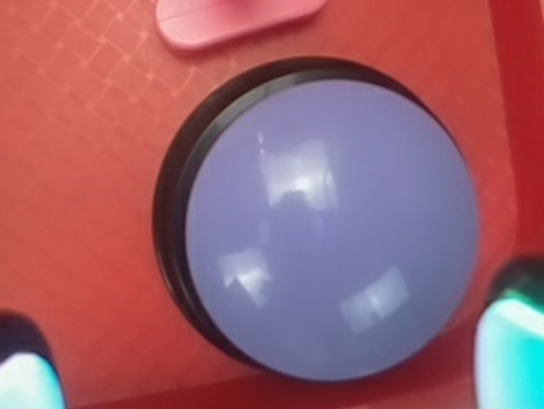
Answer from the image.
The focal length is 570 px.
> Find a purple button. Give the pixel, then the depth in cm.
(330, 232), 12.8cm
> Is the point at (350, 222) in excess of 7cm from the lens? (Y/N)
Y.
